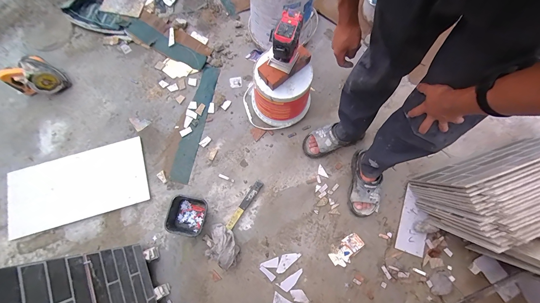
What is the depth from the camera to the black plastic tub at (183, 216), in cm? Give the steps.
Edges: (190, 196), (181, 235)
Actual size across the view ≈ 17.5 cm
Apparent size = √((190 − 181)² + (235 − 196)²) = 40 px
Focal length ≈ 250 px
Distance from the camera = focal length × actual size / apparent size = 250 × 17.5 / 40 = 109.4 cm
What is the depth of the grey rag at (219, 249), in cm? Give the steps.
Edges: (204, 236), (236, 261)
Actual size across the view ≈ 17.6 cm
Apparent size = √((236 − 204)² + (261 − 236)²) = 41 px
Distance from the camera = focal length × actual size / apparent size = 250 × 17.6 / 41 = 107.3 cm
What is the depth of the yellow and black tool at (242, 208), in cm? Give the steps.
Edges: (260, 181), (227, 228)
Actual size across the view ≈ 26.7 cm
Apparent size = √((260 − 227)² + (228 − 181)²) = 57 px
Distance from the camera = focal length × actual size / apparent size = 250 × 26.7 / 57 = 117.1 cm
